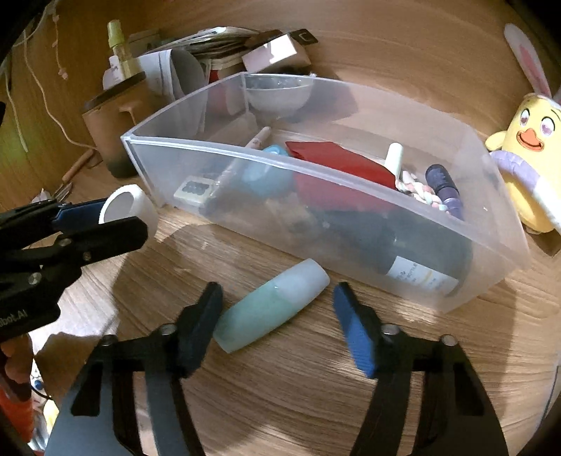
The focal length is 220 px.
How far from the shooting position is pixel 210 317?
92mm

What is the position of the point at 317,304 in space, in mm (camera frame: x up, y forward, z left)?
(-42, 121, -24)

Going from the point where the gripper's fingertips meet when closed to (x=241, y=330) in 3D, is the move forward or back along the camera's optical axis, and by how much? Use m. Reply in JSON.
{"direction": "back", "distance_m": 0.025}

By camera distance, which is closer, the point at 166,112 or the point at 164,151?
the point at 164,151

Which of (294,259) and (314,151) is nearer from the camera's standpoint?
(294,259)

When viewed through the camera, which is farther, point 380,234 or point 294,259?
point 294,259

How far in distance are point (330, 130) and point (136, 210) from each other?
20.2 cm

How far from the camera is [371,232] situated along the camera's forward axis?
88 mm

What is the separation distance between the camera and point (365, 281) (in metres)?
0.123

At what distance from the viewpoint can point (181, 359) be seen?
6.0 centimetres

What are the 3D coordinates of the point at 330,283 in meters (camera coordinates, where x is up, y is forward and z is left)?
(-0.031, 0.128, -0.033)

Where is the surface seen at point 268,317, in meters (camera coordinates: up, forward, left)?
(-0.044, 0.106, 0.004)

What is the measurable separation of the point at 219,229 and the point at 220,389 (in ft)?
0.364

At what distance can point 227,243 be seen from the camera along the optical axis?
152mm

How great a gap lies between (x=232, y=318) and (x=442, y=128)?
0.772ft

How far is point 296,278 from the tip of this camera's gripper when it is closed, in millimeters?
19

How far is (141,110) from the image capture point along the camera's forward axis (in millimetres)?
148

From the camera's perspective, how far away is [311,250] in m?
0.125

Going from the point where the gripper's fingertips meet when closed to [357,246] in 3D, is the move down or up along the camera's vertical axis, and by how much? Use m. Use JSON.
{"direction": "up", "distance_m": 0.030}

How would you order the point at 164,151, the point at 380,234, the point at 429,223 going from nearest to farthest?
the point at 429,223, the point at 380,234, the point at 164,151

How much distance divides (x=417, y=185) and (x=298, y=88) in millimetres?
151

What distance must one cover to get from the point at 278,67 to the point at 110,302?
315mm

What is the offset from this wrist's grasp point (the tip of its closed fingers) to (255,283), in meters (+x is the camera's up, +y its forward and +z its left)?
(0.005, 0.003, 0.014)

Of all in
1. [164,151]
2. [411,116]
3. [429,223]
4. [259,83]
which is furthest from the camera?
[259,83]

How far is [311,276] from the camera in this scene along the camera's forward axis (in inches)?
4.63

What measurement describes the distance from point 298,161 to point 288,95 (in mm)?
172

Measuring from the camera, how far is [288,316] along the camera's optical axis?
10.9cm
